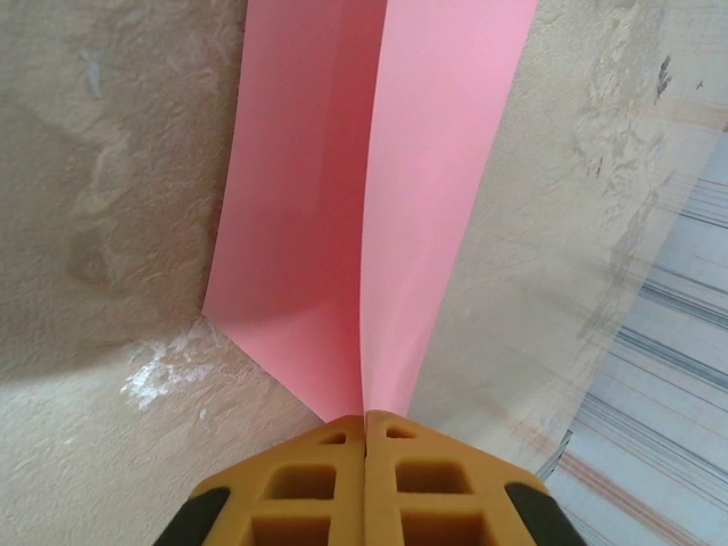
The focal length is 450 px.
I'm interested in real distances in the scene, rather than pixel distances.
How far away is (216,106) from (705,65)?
378mm

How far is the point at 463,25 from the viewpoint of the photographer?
0.385 feet

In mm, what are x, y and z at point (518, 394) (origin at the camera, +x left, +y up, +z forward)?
(-120, -93, 333)

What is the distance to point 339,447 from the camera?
0.246 feet

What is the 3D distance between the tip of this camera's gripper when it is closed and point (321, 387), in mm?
26

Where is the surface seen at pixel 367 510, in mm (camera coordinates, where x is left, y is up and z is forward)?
(-1, -31, 57)

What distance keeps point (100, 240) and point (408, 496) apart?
0.213ft

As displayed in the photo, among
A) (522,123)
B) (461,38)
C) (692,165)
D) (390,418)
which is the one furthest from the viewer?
(692,165)

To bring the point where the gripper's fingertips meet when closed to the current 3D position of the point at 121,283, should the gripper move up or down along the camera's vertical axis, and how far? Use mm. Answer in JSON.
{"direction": "up", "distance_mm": 32}

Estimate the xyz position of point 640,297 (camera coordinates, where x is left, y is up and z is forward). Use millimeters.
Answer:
(-385, -37, 601)

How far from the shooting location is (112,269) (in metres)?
0.08

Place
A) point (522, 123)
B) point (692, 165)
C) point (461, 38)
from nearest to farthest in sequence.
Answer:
point (461, 38)
point (522, 123)
point (692, 165)

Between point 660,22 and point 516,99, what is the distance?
131mm

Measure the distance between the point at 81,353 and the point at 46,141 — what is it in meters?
0.04

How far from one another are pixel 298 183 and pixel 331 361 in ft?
0.15

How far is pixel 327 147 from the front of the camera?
0.10m

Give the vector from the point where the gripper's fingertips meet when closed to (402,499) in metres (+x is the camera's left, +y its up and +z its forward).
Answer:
(-0.005, 0.003, -0.034)

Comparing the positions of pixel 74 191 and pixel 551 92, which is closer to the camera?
pixel 74 191

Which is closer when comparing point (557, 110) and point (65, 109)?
point (65, 109)

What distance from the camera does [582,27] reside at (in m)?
0.17

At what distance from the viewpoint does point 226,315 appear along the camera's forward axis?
0.329 feet

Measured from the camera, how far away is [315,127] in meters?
0.09

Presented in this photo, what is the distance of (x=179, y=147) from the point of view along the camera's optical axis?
0.260ft

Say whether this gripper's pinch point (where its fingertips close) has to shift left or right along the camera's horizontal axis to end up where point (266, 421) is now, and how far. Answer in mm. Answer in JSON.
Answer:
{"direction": "left", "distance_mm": 28}

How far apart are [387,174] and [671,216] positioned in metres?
0.51

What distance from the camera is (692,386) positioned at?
0.57m

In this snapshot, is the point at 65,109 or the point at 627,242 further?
the point at 627,242
